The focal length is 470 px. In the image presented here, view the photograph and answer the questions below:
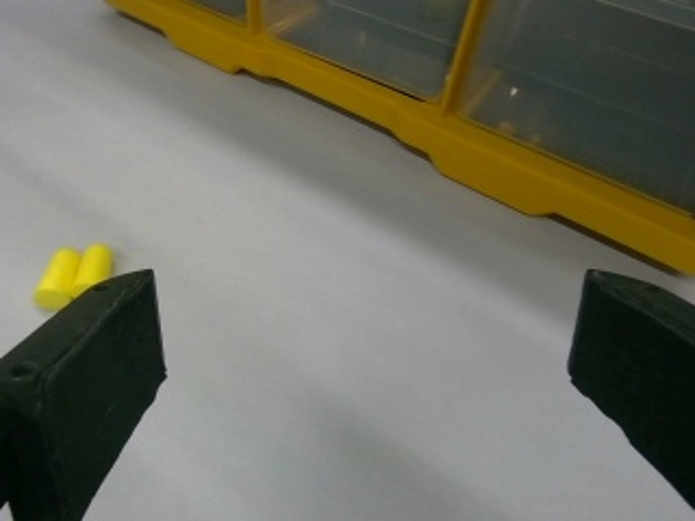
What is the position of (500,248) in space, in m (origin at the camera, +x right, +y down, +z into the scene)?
(0.066, -0.005, 0.210)

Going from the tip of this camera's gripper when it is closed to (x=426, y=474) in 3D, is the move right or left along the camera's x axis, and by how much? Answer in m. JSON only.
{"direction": "right", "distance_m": 0.021}

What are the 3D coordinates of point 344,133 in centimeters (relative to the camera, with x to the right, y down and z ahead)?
(-0.2, -6.8, 25.3)

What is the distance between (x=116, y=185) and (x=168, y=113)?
0.195 feet

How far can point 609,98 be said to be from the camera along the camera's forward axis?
18.9 centimetres

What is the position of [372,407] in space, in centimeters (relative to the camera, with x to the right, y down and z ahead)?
(0.8, 4.9, 15.7)

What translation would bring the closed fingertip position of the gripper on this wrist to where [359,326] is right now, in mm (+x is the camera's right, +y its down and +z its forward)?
(1, 18, 64)

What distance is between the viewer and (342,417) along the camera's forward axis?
0.154 metres

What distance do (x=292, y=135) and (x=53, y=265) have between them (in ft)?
0.430

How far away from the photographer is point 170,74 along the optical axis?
274 millimetres

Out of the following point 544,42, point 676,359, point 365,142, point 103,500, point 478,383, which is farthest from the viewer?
point 365,142

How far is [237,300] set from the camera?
178 mm

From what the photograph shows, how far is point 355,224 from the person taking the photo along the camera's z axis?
21.0 cm

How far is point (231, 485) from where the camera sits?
137mm

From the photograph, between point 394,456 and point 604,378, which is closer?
point 604,378

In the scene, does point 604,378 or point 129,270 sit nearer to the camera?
point 604,378

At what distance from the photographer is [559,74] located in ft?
0.636

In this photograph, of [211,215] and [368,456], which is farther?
[211,215]

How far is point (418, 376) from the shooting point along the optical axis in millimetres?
166

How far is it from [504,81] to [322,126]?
0.310 ft

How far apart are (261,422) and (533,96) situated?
171mm

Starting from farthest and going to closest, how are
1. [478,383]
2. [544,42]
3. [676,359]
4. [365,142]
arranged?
[365,142], [544,42], [478,383], [676,359]

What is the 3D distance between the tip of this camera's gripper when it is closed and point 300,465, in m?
0.066

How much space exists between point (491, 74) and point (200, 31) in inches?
6.68

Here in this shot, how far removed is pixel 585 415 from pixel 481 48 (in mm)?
150

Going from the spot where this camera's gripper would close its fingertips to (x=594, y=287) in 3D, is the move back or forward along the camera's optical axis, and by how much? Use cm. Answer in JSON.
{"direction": "back", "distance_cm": 2.1}

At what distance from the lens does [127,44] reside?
292 millimetres
